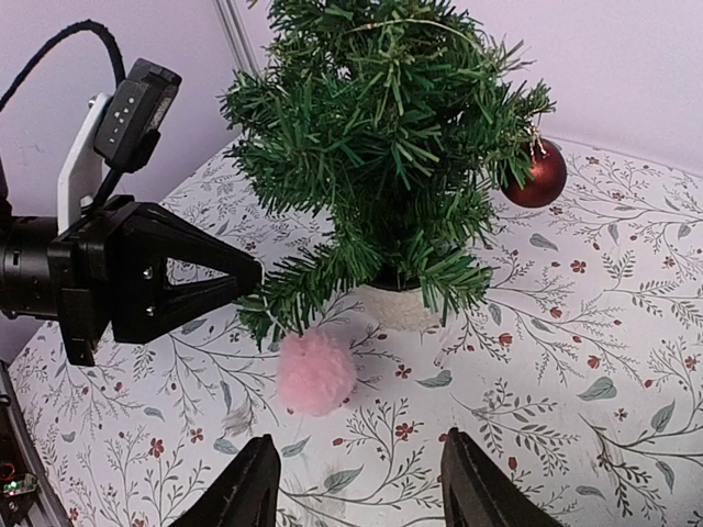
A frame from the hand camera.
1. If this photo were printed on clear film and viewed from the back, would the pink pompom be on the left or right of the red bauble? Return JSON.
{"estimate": "right"}
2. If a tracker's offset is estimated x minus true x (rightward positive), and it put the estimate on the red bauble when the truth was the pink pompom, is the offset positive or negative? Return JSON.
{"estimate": "positive"}
